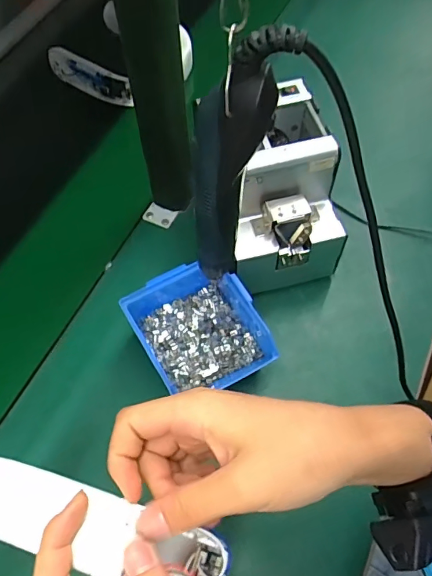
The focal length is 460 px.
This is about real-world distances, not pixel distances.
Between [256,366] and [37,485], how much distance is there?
0.880ft

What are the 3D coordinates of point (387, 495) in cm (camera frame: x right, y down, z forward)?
(11.4, 13.8, 30.1)

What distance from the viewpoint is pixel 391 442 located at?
26.8 centimetres

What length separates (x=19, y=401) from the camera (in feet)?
1.659

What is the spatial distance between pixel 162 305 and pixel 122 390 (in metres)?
0.107

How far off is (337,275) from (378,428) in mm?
322

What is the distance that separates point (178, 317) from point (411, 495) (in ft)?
1.023

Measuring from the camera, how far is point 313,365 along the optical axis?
518 millimetres

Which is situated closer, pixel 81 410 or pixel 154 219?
pixel 81 410

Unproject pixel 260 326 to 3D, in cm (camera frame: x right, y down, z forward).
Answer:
(4.5, 4.0, 47.5)

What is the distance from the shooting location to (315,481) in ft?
0.790

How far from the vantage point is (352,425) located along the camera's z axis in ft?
0.861

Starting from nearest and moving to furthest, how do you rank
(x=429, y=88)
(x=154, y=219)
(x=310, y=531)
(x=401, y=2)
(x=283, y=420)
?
(x=283, y=420), (x=310, y=531), (x=154, y=219), (x=429, y=88), (x=401, y=2)

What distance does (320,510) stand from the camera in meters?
0.404

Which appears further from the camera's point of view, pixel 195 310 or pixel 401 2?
pixel 401 2

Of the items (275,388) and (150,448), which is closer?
(150,448)

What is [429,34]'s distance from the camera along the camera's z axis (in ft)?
3.065

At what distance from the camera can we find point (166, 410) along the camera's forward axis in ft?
0.857

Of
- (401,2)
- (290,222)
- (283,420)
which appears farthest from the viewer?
(401,2)

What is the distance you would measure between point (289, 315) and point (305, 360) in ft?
0.199

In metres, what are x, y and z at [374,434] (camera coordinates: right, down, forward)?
(0.093, 0.086, 0.266)

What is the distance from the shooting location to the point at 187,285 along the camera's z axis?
21.52 inches

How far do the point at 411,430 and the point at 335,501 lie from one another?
0.158 metres
